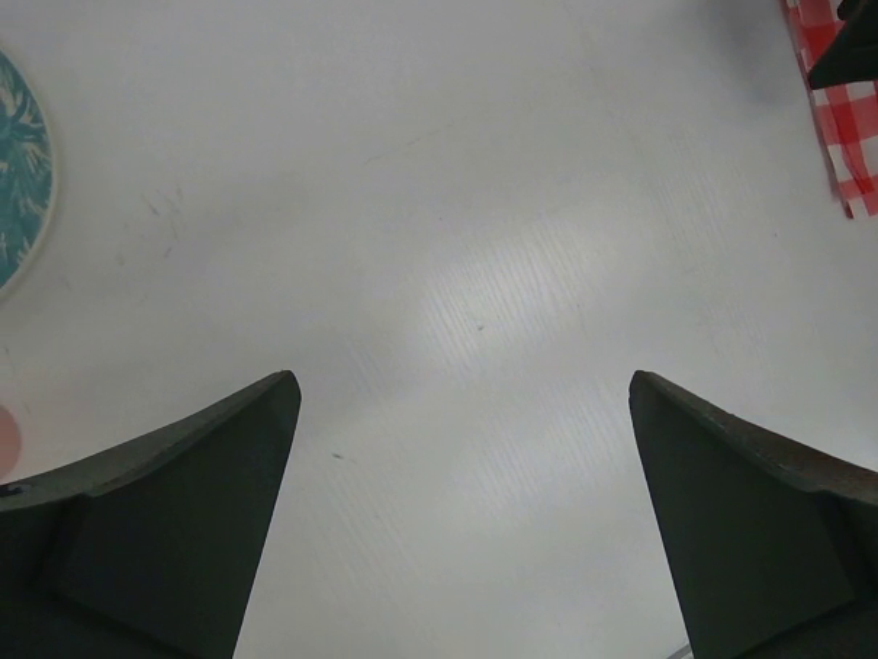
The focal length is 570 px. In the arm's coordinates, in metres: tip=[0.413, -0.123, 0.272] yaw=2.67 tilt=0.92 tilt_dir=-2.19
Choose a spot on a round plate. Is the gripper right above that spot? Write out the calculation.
Round plate: pixel (26, 173)
Spot straight below the gripper: (375, 359)
Offset right in the picture: about -0.209 m
Offset up in the picture: about 0.116 m
Picture right, in the arm's axes = (cos(yaw), sin(yaw)) = (cos(2.67), sin(2.67)) = (-0.891, 0.454)
Picture up, in the arm's axes = (-sin(yaw), cos(yaw)) = (-0.454, -0.891)
Move = offset right * picture right + offset up * picture up = -0.209 * (-0.891, 0.454) + 0.116 * (-0.454, -0.891) = (0.134, -0.198) m
New position = tip + move = (0.413, -0.123) + (0.134, -0.198) = (0.547, -0.321) m
Distance to move = sqrt(0.134^2 + (-0.198)^2) = 0.239 m
Lined up (within 0.02 m)? 0.239 >= 0.02, so no
